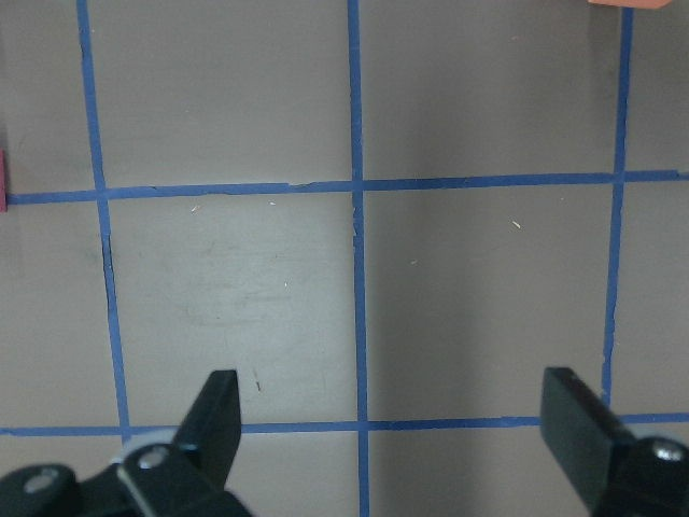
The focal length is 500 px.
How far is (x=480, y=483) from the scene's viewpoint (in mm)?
495

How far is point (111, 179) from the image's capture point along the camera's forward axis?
47.1 cm

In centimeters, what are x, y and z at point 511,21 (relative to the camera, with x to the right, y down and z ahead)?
(14.9, -21.7, 45.2)

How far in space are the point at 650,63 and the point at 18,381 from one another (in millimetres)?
676

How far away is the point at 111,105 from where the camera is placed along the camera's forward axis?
18.25 inches

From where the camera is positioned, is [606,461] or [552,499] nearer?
[606,461]

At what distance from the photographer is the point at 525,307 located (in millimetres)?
477

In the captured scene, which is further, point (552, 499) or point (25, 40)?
point (552, 499)

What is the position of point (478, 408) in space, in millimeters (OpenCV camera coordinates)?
(128, 145, 488)

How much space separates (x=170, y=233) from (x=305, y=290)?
13.9 cm

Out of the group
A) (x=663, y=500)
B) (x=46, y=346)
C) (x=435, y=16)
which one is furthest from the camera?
(x=46, y=346)

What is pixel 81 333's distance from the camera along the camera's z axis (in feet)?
1.599

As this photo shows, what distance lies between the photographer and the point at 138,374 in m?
0.491

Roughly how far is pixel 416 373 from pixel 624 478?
15.72 inches

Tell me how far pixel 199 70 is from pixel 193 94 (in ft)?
0.073

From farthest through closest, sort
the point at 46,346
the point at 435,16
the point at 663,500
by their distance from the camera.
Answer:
the point at 46,346 → the point at 435,16 → the point at 663,500

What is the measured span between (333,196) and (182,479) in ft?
1.292

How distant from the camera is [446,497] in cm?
49.7

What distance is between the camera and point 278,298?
0.481 meters

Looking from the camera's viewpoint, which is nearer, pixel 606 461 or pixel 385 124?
pixel 606 461

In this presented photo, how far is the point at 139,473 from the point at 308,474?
0.443m

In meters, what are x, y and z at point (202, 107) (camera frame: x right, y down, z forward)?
(-0.134, -0.142, 0.463)

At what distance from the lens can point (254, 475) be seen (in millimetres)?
500
